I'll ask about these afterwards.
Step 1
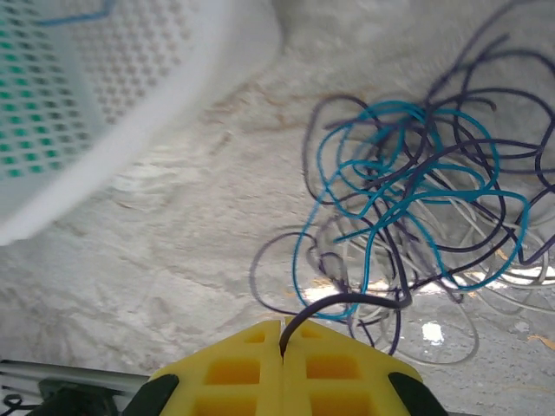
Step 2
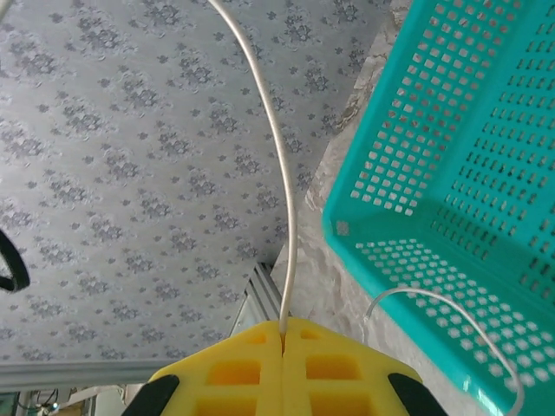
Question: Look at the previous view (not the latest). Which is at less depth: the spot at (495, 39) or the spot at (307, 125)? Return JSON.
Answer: {"estimate": "spot at (495, 39)"}

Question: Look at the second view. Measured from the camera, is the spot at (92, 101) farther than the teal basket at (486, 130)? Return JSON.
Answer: {"estimate": true}

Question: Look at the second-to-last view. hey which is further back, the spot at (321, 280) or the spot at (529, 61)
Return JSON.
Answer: {"estimate": "spot at (321, 280)"}

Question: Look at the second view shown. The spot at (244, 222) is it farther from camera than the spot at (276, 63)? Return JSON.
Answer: {"estimate": true}

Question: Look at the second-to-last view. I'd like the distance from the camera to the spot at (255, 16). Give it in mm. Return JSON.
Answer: {"estimate_mm": 161}

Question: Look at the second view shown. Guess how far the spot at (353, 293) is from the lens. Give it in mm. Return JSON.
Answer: {"estimate_mm": 441}

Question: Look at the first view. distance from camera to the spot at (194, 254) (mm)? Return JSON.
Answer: {"estimate_mm": 279}

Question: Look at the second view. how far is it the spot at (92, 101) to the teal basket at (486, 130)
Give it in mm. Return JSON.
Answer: {"estimate_mm": 488}

